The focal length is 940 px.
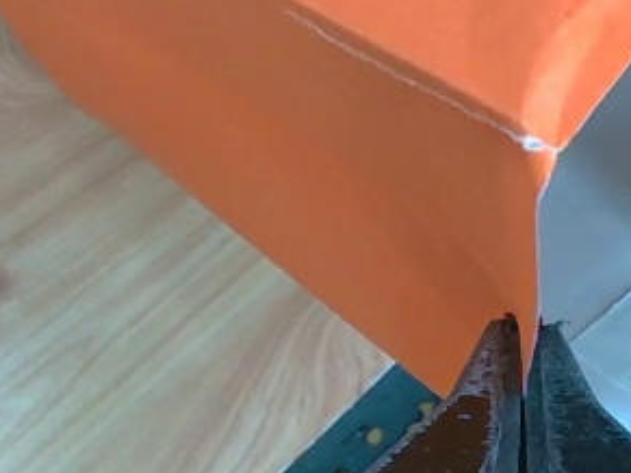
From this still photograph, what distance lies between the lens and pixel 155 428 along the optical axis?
1.132 ft

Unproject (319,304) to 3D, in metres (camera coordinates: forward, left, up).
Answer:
(0.359, -0.003, -0.025)

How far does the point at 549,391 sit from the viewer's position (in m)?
0.106

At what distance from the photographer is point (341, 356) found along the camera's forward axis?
1.183 ft

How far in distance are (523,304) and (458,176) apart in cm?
2.2

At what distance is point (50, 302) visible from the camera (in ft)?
1.111

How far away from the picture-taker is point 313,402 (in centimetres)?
35.7

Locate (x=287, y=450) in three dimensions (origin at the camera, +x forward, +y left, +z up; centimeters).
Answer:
(35.5, 0.9, -7.8)

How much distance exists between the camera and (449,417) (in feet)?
0.329

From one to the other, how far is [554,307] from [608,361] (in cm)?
2.2

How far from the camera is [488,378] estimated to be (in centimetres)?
11.1

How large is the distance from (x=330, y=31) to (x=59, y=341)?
0.785 ft

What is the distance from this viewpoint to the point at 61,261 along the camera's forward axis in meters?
0.339

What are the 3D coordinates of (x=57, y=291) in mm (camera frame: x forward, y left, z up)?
(339, 83, -18)

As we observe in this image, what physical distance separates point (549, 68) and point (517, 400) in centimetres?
3.9

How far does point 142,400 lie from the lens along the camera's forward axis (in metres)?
0.344
